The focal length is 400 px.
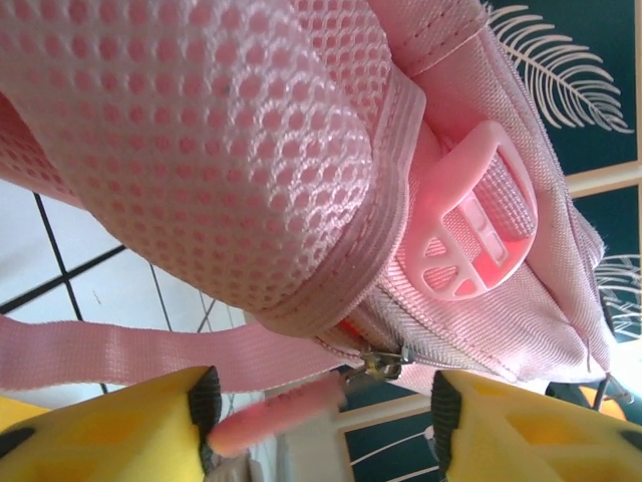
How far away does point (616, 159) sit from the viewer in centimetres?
69.2

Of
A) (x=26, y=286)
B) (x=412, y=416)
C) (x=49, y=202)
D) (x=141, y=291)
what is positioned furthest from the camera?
(x=412, y=416)

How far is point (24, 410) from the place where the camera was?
0.124 metres

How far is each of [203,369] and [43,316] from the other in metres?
0.108

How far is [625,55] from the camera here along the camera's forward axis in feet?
2.157

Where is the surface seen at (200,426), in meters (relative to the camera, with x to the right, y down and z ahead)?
(-0.025, 0.039, 0.084)

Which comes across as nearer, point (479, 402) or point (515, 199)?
point (479, 402)

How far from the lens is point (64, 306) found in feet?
0.559

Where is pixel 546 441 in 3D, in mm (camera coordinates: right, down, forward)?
(42, 36, 72)

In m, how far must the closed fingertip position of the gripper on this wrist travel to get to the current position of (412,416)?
0.722

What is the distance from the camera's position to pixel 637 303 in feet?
2.490

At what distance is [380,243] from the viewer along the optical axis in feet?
0.246

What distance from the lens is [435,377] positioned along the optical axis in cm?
9.4

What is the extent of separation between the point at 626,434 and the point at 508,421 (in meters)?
0.018

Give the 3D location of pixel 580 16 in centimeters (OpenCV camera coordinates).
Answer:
(42.3, -36.7, 63.6)

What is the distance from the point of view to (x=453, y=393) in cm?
8.4

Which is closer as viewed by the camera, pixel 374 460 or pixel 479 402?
pixel 479 402

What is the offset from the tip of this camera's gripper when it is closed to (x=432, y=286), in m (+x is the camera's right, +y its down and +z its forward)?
(0.028, -0.023, 0.010)

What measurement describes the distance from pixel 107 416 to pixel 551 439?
80 mm

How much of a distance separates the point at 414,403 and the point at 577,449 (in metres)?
0.734

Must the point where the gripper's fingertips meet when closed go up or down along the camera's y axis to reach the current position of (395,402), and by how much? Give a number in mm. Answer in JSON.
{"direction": "down", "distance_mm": 262}

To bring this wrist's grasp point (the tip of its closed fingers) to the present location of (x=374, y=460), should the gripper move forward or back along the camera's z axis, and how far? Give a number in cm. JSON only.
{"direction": "forward", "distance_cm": 65.9}

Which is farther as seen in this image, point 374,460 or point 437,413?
point 374,460

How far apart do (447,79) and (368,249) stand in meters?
0.052

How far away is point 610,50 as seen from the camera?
653 mm

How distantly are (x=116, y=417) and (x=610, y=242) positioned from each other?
0.870 metres

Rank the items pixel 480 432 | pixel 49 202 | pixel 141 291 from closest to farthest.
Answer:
pixel 480 432
pixel 49 202
pixel 141 291
